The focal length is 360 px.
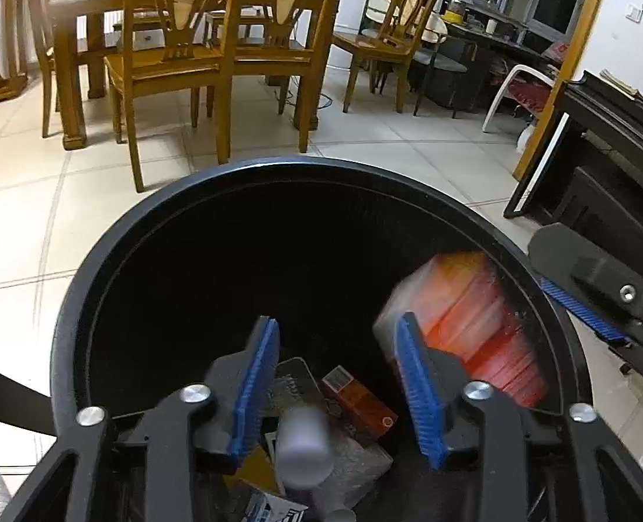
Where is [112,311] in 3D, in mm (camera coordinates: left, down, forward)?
(103, 26, 155)

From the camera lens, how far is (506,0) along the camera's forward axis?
313.0 centimetres

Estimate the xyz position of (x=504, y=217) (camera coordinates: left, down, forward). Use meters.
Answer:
(-0.914, -0.207, 1.636)

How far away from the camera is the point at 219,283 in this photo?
24.6 cm

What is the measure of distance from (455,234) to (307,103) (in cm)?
158.2

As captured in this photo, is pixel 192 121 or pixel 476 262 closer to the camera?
pixel 476 262

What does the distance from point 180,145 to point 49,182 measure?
2.144 ft

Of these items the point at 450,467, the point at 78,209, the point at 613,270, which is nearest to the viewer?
the point at 450,467

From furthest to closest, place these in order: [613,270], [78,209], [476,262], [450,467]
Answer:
[78,209]
[476,262]
[613,270]
[450,467]

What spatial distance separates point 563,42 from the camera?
123.00 inches

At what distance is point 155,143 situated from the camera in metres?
1.525

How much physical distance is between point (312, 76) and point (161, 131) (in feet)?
2.627

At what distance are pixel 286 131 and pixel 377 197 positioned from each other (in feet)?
5.627

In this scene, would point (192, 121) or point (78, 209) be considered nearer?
point (78, 209)

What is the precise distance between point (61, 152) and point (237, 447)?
6.230 ft

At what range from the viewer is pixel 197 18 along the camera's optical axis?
3.219 feet

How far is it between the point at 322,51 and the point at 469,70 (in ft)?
5.094

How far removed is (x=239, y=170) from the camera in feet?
0.720

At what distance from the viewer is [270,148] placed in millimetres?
1668

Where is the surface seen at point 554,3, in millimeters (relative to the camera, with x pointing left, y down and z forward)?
(-2966, -3239, 2985)

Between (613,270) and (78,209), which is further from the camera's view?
(78,209)

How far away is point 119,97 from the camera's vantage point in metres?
1.374

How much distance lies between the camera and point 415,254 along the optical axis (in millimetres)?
262
